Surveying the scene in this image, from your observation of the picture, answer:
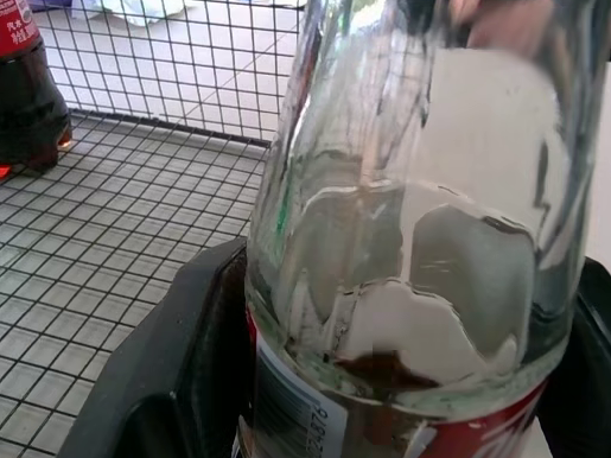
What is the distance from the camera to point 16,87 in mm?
235

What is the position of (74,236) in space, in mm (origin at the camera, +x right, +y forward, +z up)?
(-112, 235, -4)

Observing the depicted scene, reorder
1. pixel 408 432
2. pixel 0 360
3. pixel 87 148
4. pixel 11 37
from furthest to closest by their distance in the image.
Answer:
pixel 87 148 > pixel 11 37 > pixel 0 360 > pixel 408 432

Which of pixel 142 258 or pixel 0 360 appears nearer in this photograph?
pixel 0 360

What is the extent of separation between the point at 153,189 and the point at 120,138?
0.062 meters

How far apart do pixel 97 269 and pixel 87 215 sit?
43 millimetres

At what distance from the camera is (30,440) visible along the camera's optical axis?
15.8 cm

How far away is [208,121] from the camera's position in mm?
321

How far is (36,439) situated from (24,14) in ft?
0.625

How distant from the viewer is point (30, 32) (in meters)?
0.233

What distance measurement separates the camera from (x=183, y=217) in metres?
0.249

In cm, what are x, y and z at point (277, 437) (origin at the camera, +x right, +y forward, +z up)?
(-0.4, 6.9, -3.0)

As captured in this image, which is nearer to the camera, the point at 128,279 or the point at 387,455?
the point at 387,455

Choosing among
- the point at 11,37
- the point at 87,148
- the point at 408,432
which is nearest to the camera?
the point at 408,432

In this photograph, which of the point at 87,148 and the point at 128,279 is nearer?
the point at 128,279

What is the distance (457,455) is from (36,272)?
209 mm

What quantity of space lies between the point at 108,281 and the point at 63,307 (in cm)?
2.0

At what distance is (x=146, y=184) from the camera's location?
0.885 feet

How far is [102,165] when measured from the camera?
0.283 m

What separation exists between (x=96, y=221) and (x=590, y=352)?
233 mm

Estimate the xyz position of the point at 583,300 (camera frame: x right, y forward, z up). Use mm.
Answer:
(41, 67, -11)

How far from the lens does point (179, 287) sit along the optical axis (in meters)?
0.073

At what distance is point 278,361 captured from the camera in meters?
0.063
